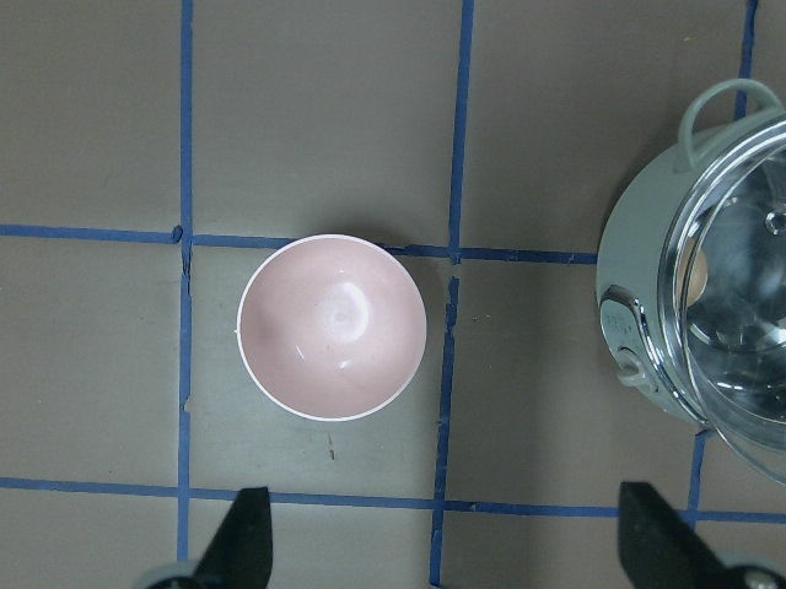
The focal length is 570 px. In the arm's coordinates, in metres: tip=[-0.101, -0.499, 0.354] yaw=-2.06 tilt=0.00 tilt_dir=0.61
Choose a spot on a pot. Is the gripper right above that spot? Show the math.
Pot: pixel (676, 209)
Spot straight below the gripper: (411, 325)
Error right in the image ≈ 0.174 m
Error up in the image ≈ 0.092 m
Image right, in the arm's axes = (cos(yaw), sin(yaw)) = (cos(-2.06), sin(-2.06)) = (-0.470, -0.883)
Image up, in the arm's axes = (-sin(yaw), cos(yaw)) = (0.883, -0.470)
Move = error right · image right + error up · image up = 0.174 · (-0.470, -0.883) + 0.092 · (0.883, -0.470) = (-0.001, -0.197) m
Target = tip + move = (-0.101, -0.499) + (-0.001, -0.197) = (-0.102, -0.696) m
Distance to move = √((-0.001)² + (-0.197)²) = 0.197 m
Lined up (within 0.02 m)? 0.197 ≥ 0.02, so no
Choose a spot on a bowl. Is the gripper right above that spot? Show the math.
Bowl: pixel (332, 313)
Spot straight below the gripper: (411, 325)
Error right in the image ≈ -0.070 m
Error up in the image ≈ 0.006 m
Image right, in the arm's axes = (cos(yaw), sin(yaw)) = (cos(-2.06), sin(-2.06)) = (-0.470, -0.883)
Image up, in the arm's axes = (-sin(yaw), cos(yaw)) = (0.883, -0.470)
Move = error right · image right + error up · image up = -0.070 · (-0.470, -0.883) + 0.006 · (0.883, -0.470) = (0.038, 0.059) m
Target = tip + move = (-0.101, -0.499) + (0.038, 0.059) = (-0.063, -0.440) m
Distance to move = √(0.038² + 0.059²) = 0.070 m
Lined up (within 0.02 m)? 0.070 ≥ 0.02, so no
